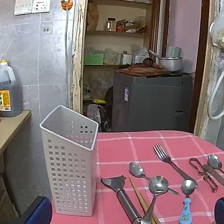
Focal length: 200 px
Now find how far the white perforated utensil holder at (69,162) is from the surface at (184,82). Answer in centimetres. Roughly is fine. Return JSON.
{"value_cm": 131}
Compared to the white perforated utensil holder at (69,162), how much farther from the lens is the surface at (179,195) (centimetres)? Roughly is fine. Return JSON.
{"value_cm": 9}
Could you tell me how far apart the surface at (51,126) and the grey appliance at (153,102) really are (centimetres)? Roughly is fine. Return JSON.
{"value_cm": 114}
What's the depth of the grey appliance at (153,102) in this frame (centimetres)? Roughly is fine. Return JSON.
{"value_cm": 139}
